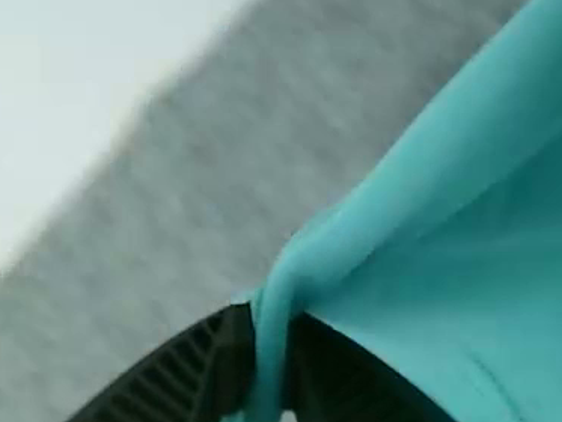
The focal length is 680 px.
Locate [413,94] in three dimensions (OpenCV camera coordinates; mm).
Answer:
(51, -45, 259)

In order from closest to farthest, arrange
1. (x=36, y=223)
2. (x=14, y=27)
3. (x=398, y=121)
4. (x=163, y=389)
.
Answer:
(x=163, y=389) → (x=398, y=121) → (x=14, y=27) → (x=36, y=223)

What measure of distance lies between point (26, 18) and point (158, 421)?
27.5cm

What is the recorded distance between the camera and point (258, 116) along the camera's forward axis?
30.2 cm

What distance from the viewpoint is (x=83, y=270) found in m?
0.352

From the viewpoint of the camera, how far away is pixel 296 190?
0.282m

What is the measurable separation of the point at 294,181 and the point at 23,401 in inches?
7.63

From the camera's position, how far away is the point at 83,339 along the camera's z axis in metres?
0.342

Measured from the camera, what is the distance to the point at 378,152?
0.862 ft

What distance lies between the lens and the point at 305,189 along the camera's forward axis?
28.0 cm

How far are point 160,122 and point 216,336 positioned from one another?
234 mm

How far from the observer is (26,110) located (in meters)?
0.343

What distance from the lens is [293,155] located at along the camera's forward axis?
28.7 cm

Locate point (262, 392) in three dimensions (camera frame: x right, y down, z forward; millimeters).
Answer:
(-3, 34, 127)

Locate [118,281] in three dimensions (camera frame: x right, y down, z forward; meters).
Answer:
(-0.079, 0.034, 0.335)

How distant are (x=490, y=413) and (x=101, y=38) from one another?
240mm

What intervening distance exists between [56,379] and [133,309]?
61 millimetres

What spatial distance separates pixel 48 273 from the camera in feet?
1.208

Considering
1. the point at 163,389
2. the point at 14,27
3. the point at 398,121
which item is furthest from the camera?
the point at 14,27

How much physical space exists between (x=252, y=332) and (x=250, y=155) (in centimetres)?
18.2

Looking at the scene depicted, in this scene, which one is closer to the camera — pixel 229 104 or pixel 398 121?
pixel 398 121

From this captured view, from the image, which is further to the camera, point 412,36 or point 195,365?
point 412,36

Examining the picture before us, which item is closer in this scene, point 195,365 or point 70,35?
point 195,365
